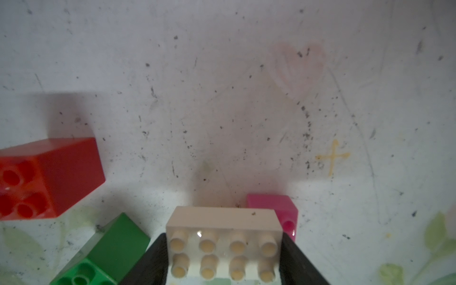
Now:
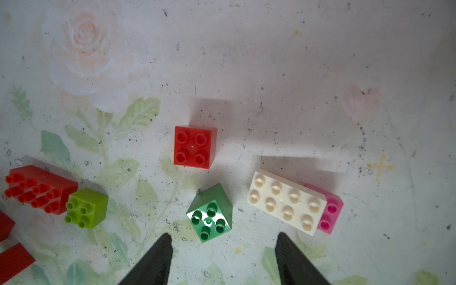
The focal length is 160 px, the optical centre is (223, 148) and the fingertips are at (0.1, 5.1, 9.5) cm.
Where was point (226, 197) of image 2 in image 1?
[138, 229]
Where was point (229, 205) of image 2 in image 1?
[143, 239]
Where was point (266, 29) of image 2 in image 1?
out of view
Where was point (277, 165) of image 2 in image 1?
[197, 176]
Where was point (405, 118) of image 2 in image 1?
[360, 86]
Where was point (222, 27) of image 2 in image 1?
out of view
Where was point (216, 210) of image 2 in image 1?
[92, 274]
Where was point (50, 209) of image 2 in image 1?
out of view
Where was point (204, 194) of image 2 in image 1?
[105, 230]
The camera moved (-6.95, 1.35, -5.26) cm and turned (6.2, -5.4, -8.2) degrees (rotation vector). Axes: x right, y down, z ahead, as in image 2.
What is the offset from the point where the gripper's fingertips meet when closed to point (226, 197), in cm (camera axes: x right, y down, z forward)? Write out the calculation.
In image 1: (138, 229)
Lens distortion: small
Corrected for the turn = (138, 229) rotated by (-6.2, 5.4, 8.2) degrees = (140, 235)
Shift in x = 140 − 226 = -86 px
Pixels from centre = 140 − 223 = -83 px
Depth = (focal length × move right − pixels from centre × move ahead) ÷ shift = (160 × (-6.95) − (-83) × (-5.26)) ÷ (-86) = (-1112 − 436.58) ÷ (-86) = -1548.58 ÷ (-86) = 18.0 cm
Right of the camera ≈ 0.3 cm
Down from the camera ≈ 5.2 cm
From the fingertips = (right, down, depth) − fingertips = (0.3, 5.2, 18.0) − (0.1, 5.1, 9.5) = (0.2, 0.1, 8.5) cm
Would closing now pinch that exact spot? no
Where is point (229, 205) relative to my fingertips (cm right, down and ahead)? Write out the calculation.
In image 1: (143, 239)
Lens distortion: small
Corrected for the turn = (143, 239) rotated by (-6.2, 5.4, 8.2) degrees = (143, 247)
Shift in x = 143 − 229 = -86 px
Pixels from centre = 143 − 223 = -80 px
Depth = (focal length × move right − pixels from centre × move ahead) ÷ shift = (160 × (-6.95) − (-80) × (-5.26)) ÷ (-86) = (-1112 − 420.8) ÷ (-86) = -1532.8 ÷ (-86) = 17.8 cm
Right of the camera ≈ 0.6 cm
Down from the camera ≈ 5.9 cm
From the fingertips = (right, down, depth) − fingertips = (0.6, 5.9, 17.8) − (0.1, 5.1, 9.5) = (0.5, 0.8, 8.3) cm
Would closing now pinch that exact spot? no
